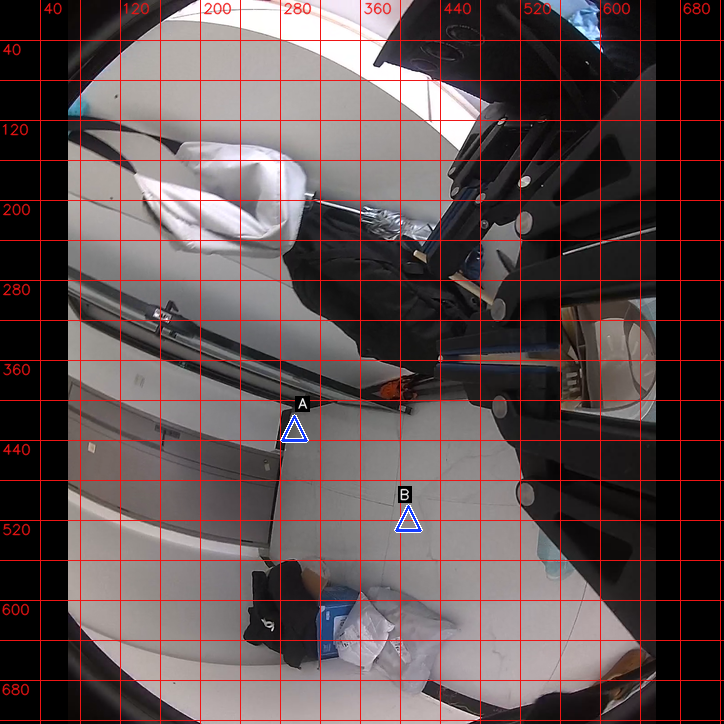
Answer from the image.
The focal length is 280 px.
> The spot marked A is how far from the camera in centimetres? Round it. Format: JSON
{"value_cm": 218}
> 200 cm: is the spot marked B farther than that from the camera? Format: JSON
{"value": false}
